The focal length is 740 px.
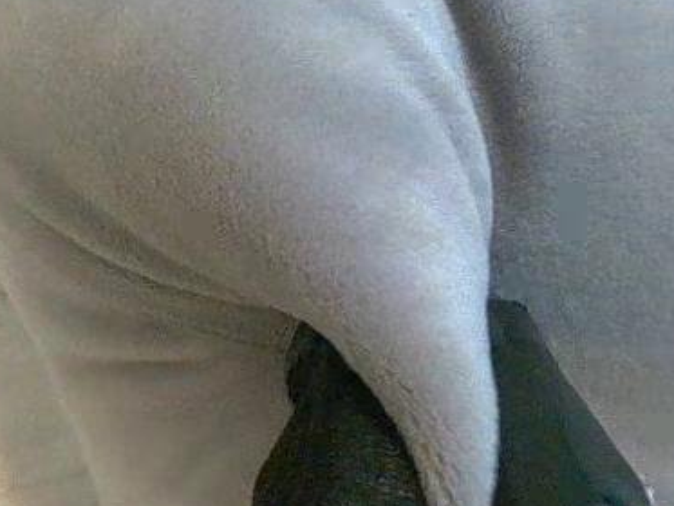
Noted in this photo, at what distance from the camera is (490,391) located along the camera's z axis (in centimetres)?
6.3

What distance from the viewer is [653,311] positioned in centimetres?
9.3

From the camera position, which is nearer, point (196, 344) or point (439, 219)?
point (439, 219)

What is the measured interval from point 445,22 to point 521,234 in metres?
0.027

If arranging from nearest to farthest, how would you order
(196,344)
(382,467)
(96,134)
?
(382,467), (96,134), (196,344)

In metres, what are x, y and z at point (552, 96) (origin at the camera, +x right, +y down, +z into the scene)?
(0.026, -0.019, 0.091)

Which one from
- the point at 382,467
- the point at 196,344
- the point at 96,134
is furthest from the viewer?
the point at 196,344

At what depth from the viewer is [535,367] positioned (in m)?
0.066

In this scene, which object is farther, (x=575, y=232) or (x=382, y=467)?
(x=575, y=232)

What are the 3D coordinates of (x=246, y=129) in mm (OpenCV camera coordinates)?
(-9, -12, 71)

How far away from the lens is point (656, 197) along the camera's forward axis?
9.2cm

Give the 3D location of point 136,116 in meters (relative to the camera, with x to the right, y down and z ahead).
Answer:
(-0.021, -0.014, 0.079)

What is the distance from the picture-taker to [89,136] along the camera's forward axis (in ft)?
0.279

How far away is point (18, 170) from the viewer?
0.339 ft

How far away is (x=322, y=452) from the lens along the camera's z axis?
0.061m

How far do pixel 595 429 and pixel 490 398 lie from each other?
0.010m

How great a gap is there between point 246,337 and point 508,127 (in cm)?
4.5

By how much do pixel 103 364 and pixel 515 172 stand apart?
3.02 inches

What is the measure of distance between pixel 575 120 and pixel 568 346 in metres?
0.028

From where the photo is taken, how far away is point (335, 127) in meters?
0.071

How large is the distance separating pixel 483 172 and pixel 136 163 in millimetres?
37

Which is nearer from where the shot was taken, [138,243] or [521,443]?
[521,443]

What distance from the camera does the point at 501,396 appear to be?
6.4 centimetres
